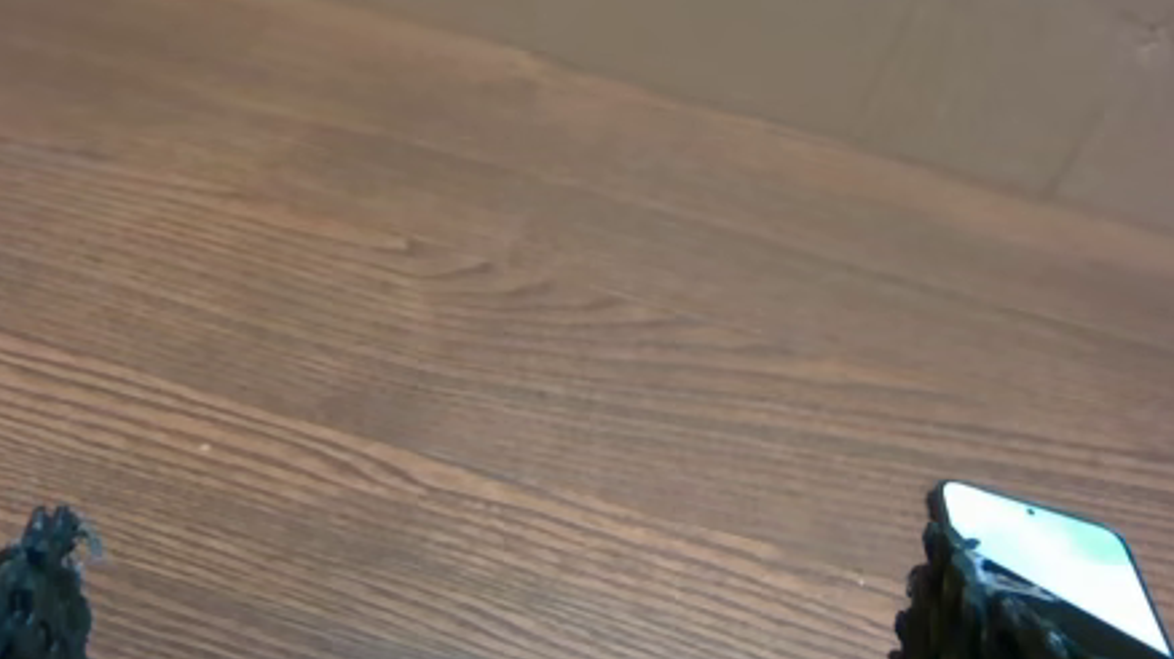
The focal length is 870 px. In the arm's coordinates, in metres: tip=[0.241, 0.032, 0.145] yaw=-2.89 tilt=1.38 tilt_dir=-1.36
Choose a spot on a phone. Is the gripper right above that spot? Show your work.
Phone: pixel (1060, 553)
Going straight down, the gripper lands: below the picture
Gap right in the picture ≈ 0.249 m
Gap up in the picture ≈ 0.142 m
Picture right, in the arm's axes = (cos(yaw), sin(yaw)) = (cos(-2.89), sin(-2.89)) = (-0.969, -0.249)
Picture up, in the arm's axes = (-sin(yaw), cos(yaw)) = (0.249, -0.969)
Move = gap right × picture right + gap up × picture up = 0.249 × (-0.969, -0.249) + 0.142 × (0.249, -0.969) = (-0.206, -0.200) m
New position = tip + move = (0.241, 0.032) + (-0.206, -0.200) = (0.035, -0.168) m
Distance to move = √((-0.206)² + (-0.200)²) = 0.287 m
Lined up (within 0.02 m)? 0.287 ≥ 0.02, so no
